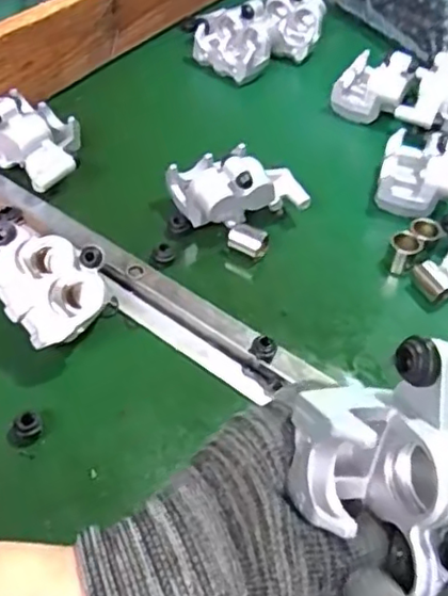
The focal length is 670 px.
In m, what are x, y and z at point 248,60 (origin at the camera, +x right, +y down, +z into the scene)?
(0.025, -0.247, 0.681)

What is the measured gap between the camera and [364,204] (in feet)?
1.971

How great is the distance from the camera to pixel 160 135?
74.2 centimetres

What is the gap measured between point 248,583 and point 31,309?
0.262 metres

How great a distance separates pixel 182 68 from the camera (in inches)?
28.93

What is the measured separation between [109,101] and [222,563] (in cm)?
57.3

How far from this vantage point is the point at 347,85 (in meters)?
0.679

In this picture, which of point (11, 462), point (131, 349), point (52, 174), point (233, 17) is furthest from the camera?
point (233, 17)

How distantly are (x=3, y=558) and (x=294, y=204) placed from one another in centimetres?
38.2

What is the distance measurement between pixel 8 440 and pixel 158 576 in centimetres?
23.5

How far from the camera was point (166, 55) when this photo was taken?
73.1cm

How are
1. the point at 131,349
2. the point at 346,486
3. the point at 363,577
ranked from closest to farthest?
the point at 363,577, the point at 346,486, the point at 131,349

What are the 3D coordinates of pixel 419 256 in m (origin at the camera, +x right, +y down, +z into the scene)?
(0.155, -0.033, 0.533)

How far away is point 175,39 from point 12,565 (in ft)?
2.067

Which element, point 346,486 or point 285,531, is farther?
point 346,486

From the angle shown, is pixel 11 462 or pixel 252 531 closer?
pixel 252 531

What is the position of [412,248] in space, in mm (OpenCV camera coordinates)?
(149, -39, 533)

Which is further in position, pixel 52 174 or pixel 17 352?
pixel 52 174

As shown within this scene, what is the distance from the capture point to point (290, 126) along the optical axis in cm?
75.5

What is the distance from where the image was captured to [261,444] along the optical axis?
256 mm

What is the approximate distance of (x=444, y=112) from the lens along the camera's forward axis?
65.3 cm

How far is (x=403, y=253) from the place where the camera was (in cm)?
53.4

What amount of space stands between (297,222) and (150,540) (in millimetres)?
383
